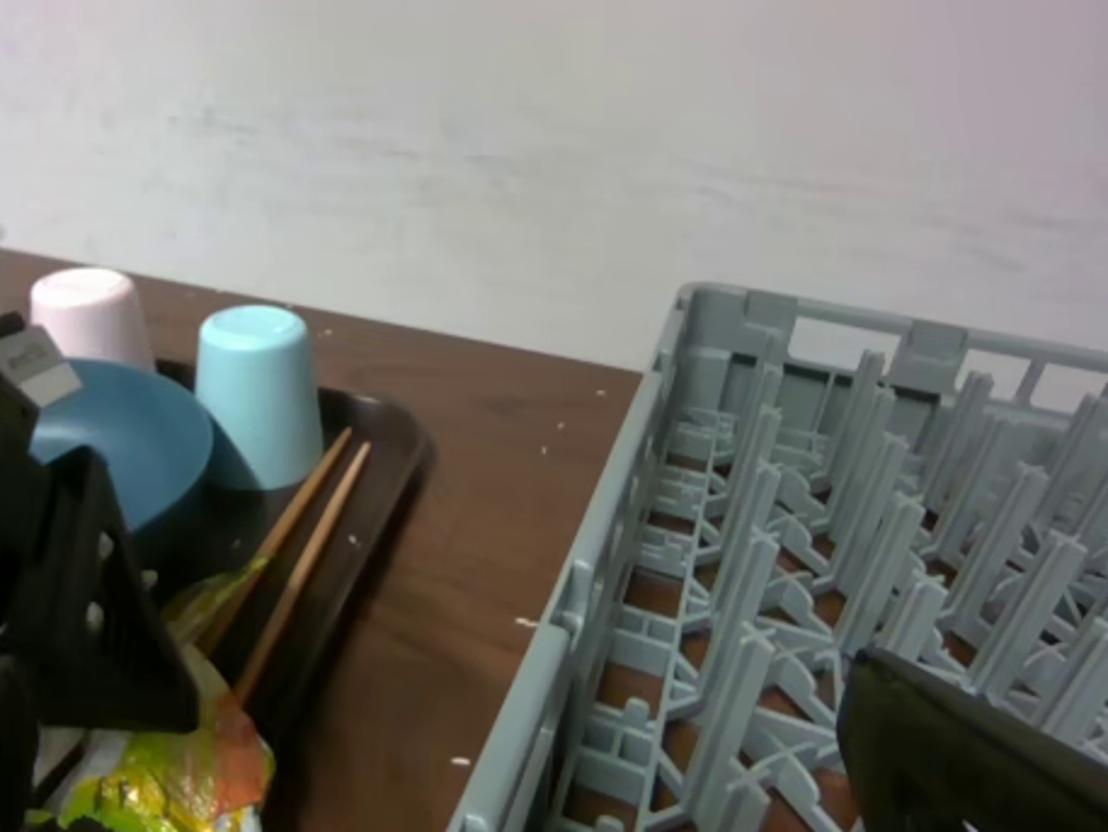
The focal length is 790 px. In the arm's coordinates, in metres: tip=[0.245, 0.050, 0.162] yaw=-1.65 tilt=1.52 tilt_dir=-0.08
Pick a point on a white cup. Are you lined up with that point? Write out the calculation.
White cup: pixel (86, 301)
Where the gripper would land, going straight down: below the picture
Error right in the picture ~ -0.200 m
Error up in the picture ~ 0.352 m
Picture right, in the arm's axes = (cos(yaw), sin(yaw)) = (cos(-1.65), sin(-1.65)) = (-0.079, -0.997)
Picture up, in the arm's axes = (-sin(yaw), cos(yaw)) = (0.997, -0.079)
Move = error right * picture right + error up * picture up = -0.200 * (-0.079, -0.997) + 0.352 * (0.997, -0.079) = (0.367, 0.172) m
New position = tip + move = (0.245, 0.050) + (0.367, 0.172) = (0.612, 0.222) m
Distance to move = sqrt(0.367**2 + 0.172**2) = 0.405 m
Lined up (within 0.02 m)? 0.405 >= 0.02, so no
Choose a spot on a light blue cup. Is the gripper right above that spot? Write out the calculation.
Light blue cup: pixel (258, 389)
Where the gripper would land, going straight down: below the picture
Error right in the picture ~ -0.094 m
Error up in the picture ~ 0.302 m
Picture right, in the arm's axes = (cos(yaw), sin(yaw)) = (cos(-1.65), sin(-1.65)) = (-0.079, -0.997)
Picture up, in the arm's axes = (-sin(yaw), cos(yaw)) = (0.997, -0.079)
Move = error right * picture right + error up * picture up = -0.094 * (-0.079, -0.997) + 0.302 * (0.997, -0.079) = (0.309, 0.070) m
New position = tip + move = (0.245, 0.050) + (0.309, 0.070) = (0.554, 0.120) m
Distance to move = sqrt(0.309**2 + 0.070**2) = 0.317 m
Lined up (within 0.02 m)? 0.317 >= 0.02, so no
